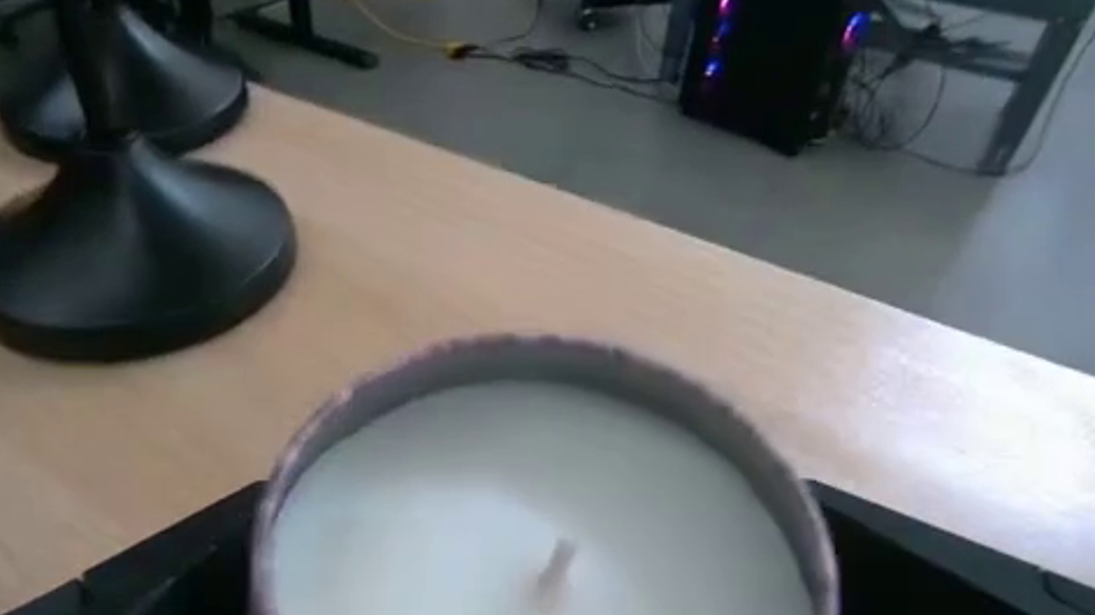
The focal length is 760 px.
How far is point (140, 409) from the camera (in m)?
0.14
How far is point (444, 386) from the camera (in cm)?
9.6
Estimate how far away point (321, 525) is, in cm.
8.2
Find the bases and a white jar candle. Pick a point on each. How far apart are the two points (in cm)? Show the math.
Bases: at (131, 254), depth ≈ 14.8 cm
White jar candle: at (532, 567), depth ≈ 8.2 cm
Gap across the image ≈ 8.7 cm
Depth gap = 14.8 − 8.2 = 6.6 cm
Straight-line distance = √(gap across the image² + depth gap²) = √(8.7² + 6.6²) = 10.9 cm
